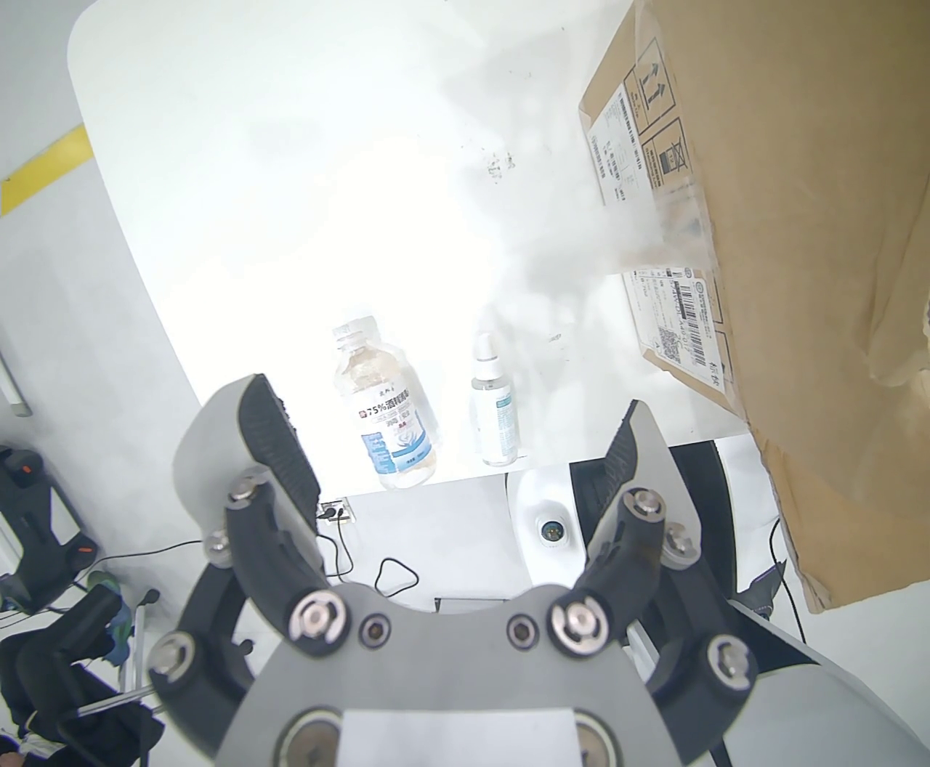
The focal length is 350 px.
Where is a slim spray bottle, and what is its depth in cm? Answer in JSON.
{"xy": [495, 412], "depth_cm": 34.8}
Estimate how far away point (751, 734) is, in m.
0.309
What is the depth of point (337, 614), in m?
0.060
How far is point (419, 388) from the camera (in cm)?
38.8
